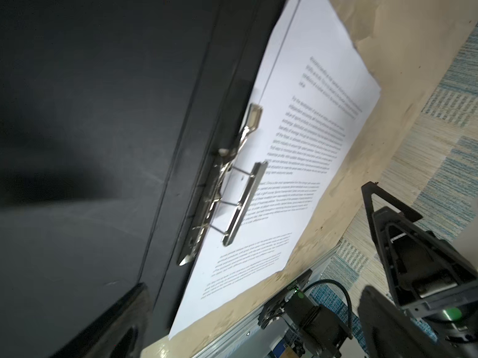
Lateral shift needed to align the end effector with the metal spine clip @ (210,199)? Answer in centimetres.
Roughly 3.7 centimetres to the left for the metal spine clip @ (210,199).
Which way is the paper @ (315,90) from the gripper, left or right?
Hmm, right.
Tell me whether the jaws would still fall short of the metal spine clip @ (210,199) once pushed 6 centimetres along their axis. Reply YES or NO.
YES
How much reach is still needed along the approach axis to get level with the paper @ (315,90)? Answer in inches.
About 5.0 inches.
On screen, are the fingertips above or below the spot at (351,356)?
In the frame, the fingertips are above the spot at (351,356).
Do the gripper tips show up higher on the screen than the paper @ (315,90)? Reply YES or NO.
NO.
